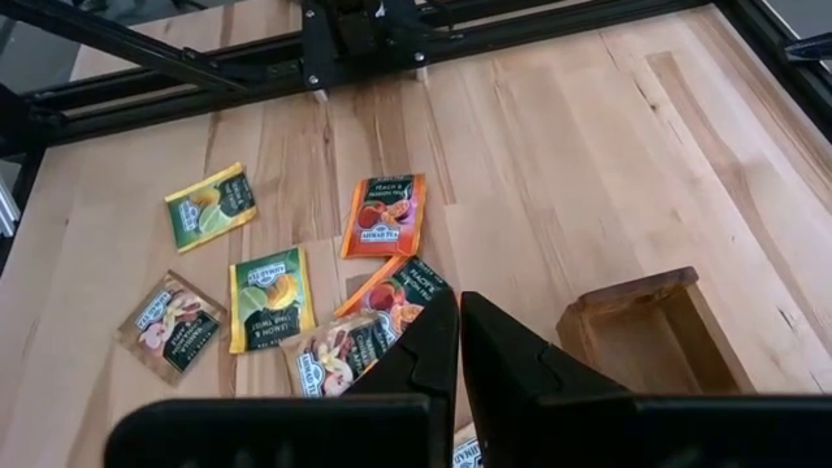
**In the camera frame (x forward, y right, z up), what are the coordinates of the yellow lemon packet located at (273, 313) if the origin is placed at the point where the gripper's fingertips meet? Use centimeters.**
(21.5, -12.7, -4.3)

